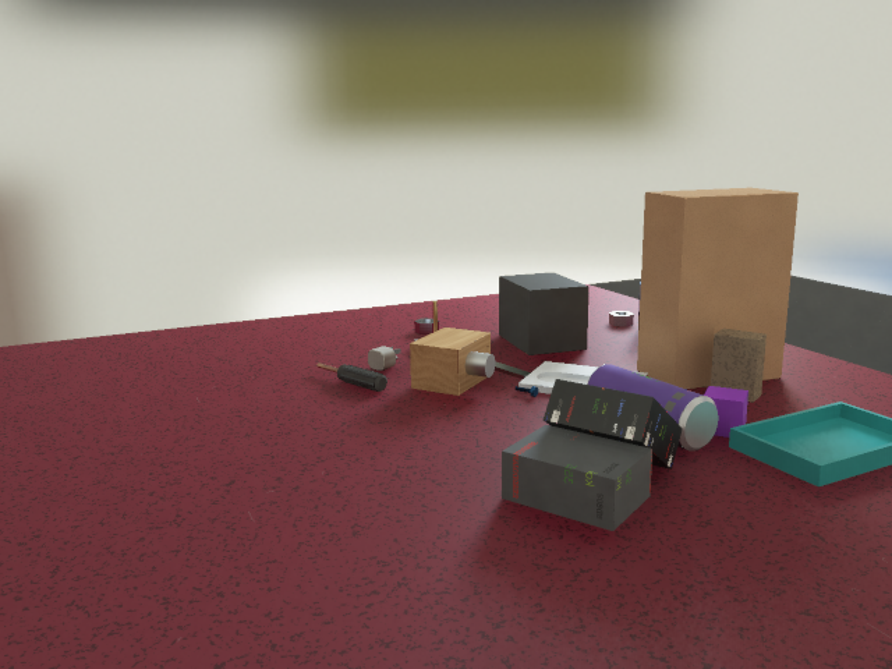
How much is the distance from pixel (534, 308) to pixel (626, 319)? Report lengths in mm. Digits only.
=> 219
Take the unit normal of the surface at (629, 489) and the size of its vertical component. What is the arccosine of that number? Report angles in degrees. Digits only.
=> 90
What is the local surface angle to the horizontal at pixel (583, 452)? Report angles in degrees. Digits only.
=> 0
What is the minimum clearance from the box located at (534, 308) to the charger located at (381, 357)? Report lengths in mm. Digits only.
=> 170
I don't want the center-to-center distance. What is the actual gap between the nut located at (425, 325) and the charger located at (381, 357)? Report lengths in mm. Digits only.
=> 145
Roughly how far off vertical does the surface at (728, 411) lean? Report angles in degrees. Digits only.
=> 0
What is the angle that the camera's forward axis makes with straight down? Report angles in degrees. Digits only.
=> 75
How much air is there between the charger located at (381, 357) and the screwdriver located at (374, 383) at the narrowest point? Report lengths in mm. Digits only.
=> 44
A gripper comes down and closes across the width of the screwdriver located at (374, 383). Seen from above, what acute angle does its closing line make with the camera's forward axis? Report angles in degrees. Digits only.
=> 42
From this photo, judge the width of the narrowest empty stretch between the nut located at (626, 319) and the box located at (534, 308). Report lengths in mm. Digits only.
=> 97
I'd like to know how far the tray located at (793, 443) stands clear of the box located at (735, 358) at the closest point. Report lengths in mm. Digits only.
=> 77
